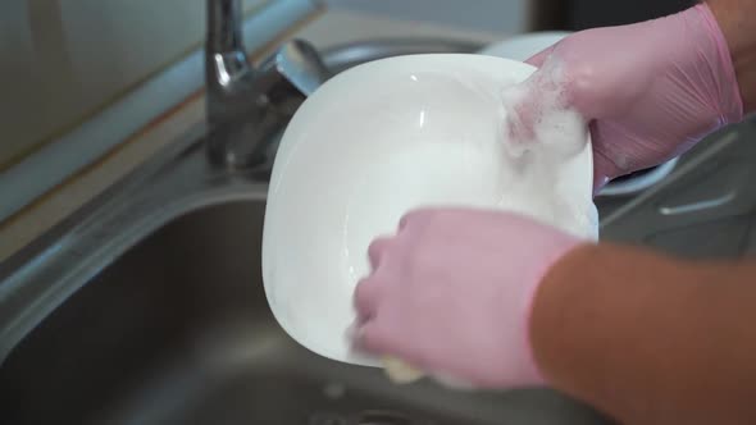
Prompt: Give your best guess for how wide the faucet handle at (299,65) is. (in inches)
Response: about 1.7 in

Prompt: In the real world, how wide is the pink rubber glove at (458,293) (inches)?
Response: about 3.7 in

